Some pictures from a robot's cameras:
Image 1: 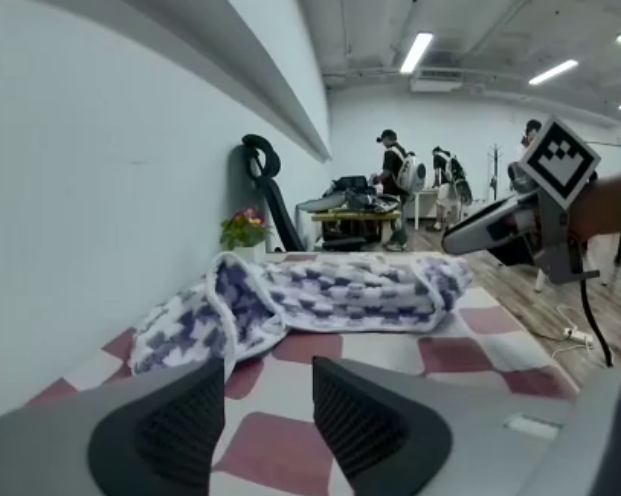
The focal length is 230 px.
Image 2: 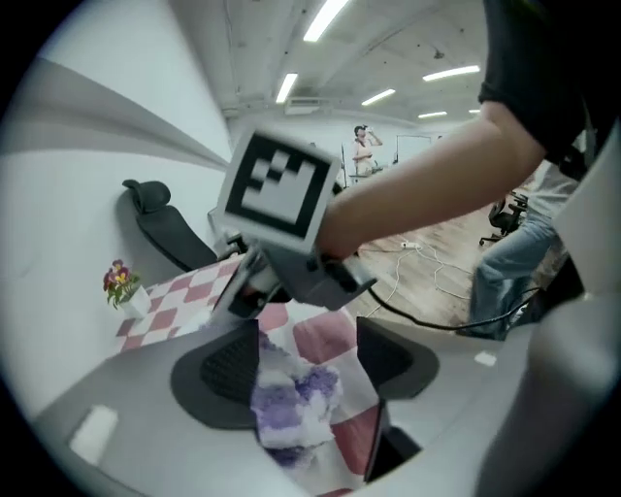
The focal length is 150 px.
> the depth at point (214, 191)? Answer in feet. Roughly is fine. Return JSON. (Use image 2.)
{"value_ft": 6}
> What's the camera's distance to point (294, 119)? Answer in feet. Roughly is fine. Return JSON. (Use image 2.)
{"value_ft": 12}
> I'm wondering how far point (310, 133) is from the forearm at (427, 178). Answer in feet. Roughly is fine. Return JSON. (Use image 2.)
{"value_ft": 18}
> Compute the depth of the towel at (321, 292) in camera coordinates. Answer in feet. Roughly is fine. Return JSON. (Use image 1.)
{"value_ft": 1}
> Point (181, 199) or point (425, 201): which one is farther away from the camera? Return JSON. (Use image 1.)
{"value": "point (425, 201)"}
